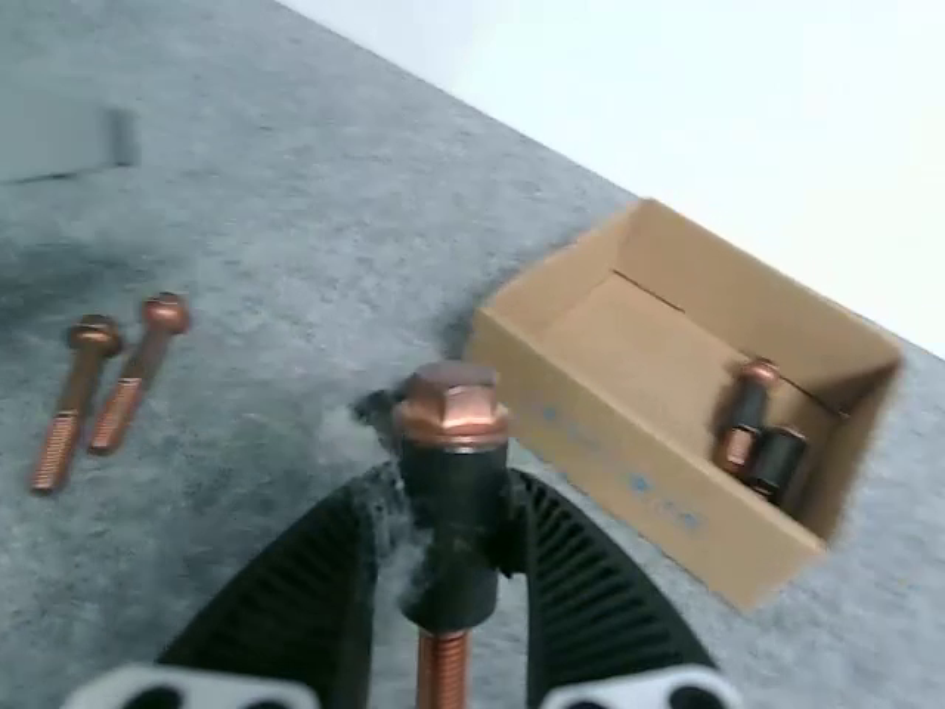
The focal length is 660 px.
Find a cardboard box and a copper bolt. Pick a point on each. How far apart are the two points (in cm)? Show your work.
Cardboard box: at (617, 340), depth ≈ 35.9 cm
Copper bolt: at (166, 313), depth ≈ 27.9 cm
Gap in the image plane ≈ 20.5 cm
Depth gap = 35.9 − 27.9 = 8.0 cm
Distance = √(gap in the image plane² + depth gap²) = √(20.5² + 8.0²) = 22.0 cm
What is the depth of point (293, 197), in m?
0.383
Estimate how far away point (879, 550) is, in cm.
29.8
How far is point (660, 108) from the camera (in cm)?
44.7
